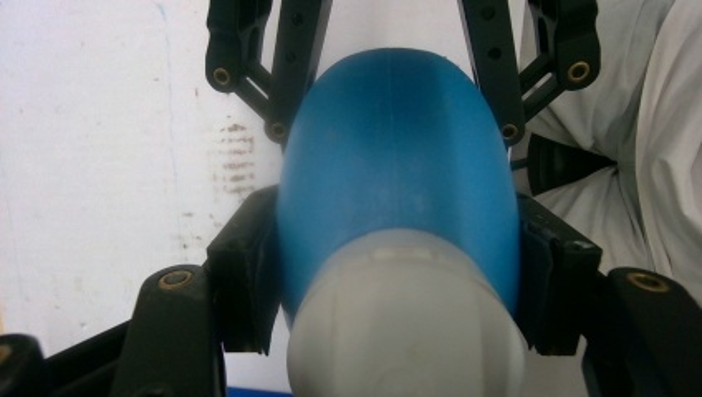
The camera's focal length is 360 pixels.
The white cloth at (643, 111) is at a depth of 15.2 inches.
